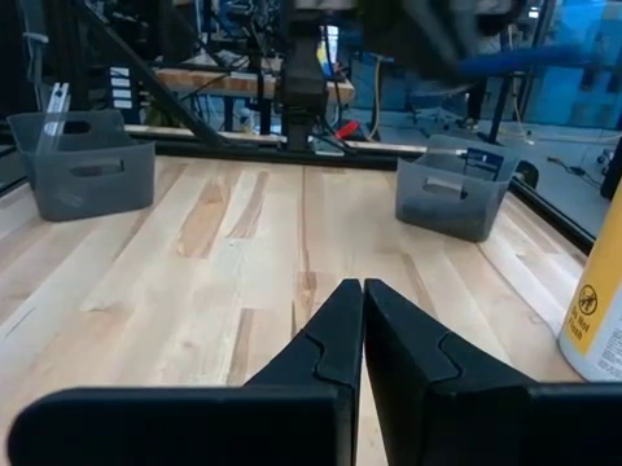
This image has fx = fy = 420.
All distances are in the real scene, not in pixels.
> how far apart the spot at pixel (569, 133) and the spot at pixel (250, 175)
Approximately 4.982 metres.
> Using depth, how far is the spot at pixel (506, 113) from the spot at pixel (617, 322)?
Roughly 5.139 metres in a straight line.
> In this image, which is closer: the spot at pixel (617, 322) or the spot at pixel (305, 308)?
Should be the spot at pixel (617, 322).
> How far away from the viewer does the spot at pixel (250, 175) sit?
Roughly 0.679 metres.
